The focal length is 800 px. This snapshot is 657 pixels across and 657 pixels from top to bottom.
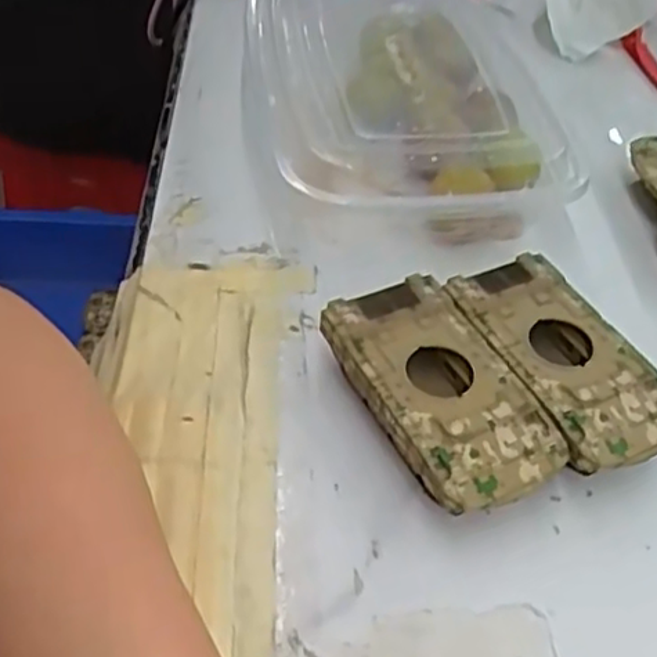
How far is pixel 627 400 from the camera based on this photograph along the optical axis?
0.289m

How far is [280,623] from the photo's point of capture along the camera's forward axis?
248mm

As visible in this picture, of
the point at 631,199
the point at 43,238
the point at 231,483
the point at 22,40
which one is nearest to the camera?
the point at 231,483

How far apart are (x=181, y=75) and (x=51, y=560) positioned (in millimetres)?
343

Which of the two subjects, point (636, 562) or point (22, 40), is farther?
point (22, 40)

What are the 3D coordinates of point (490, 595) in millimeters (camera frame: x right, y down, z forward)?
(52, 85, 258)

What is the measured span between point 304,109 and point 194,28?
6.35 inches

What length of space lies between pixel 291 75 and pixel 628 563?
30.8 cm

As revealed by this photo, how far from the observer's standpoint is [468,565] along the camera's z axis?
26.5 centimetres

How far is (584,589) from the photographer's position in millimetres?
262

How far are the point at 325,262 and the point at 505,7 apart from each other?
30.1 centimetres

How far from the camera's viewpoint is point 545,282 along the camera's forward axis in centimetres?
32.6

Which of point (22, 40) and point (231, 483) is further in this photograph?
point (22, 40)

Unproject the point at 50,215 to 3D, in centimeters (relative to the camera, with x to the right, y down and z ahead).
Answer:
(-24.2, -9.9, 70.5)

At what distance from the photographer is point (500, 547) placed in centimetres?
27.0

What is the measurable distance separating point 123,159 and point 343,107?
0.606 metres

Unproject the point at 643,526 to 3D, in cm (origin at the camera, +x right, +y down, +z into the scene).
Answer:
(11.0, 6.9, 27.9)

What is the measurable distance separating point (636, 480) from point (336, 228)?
16.6 centimetres

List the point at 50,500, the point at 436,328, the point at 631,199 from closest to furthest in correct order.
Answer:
1. the point at 50,500
2. the point at 436,328
3. the point at 631,199

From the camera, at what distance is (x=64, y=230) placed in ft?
2.321

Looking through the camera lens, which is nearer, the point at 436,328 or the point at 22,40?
the point at 436,328

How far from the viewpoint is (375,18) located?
455mm

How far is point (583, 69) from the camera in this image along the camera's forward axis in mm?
512
